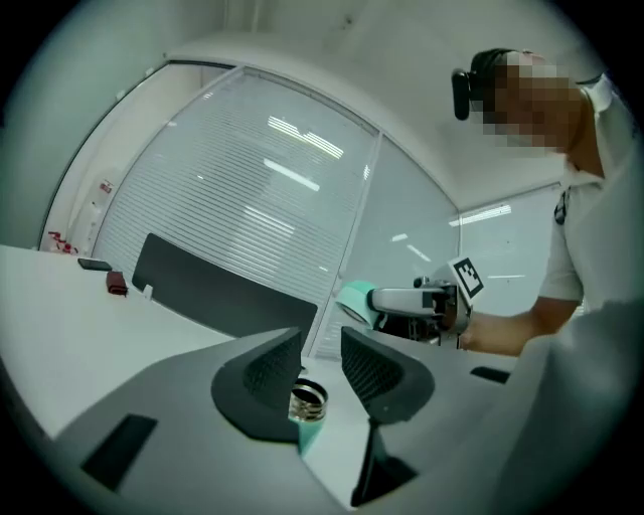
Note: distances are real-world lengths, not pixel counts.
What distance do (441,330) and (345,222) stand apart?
702mm

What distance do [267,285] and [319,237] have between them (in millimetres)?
330

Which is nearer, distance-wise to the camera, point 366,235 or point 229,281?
point 229,281

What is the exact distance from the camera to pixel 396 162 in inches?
40.76

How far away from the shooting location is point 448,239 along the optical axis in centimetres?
120.6

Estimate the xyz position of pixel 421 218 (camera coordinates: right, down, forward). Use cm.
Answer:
(78.6, -28.9, 105.8)

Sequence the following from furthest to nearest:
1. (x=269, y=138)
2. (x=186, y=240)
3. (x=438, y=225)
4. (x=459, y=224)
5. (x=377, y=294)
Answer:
(x=459, y=224)
(x=438, y=225)
(x=269, y=138)
(x=186, y=240)
(x=377, y=294)

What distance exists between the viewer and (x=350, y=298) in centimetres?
17.3

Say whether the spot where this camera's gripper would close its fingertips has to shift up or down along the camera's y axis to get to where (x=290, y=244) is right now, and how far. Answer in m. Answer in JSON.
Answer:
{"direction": "up", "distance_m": 0.101}

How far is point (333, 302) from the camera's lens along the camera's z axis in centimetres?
72.5

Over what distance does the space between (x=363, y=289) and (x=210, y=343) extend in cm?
56.7

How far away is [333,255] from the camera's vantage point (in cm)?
75.4

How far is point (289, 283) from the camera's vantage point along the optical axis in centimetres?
66.5

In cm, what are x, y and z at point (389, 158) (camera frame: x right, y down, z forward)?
(53.4, -75.7, 101.0)

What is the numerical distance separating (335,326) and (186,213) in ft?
2.880

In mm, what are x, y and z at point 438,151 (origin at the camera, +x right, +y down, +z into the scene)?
(1418, -1266, 1360)

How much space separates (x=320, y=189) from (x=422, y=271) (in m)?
0.911

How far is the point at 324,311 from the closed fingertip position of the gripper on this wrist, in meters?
0.632

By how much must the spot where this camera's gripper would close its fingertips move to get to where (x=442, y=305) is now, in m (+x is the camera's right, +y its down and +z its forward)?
(0.141, 0.009, 0.044)

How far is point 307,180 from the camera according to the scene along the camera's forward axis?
0.748 m

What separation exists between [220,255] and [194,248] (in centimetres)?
12.2

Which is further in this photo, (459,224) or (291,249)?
(459,224)

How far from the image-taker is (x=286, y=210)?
694 mm

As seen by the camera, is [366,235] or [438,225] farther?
[438,225]

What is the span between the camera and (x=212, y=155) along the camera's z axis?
1.897 ft

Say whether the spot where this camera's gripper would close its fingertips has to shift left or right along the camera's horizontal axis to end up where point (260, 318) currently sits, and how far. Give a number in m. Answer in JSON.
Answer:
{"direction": "left", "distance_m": 0.260}

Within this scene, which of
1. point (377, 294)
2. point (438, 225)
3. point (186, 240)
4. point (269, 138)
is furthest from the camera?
point (438, 225)
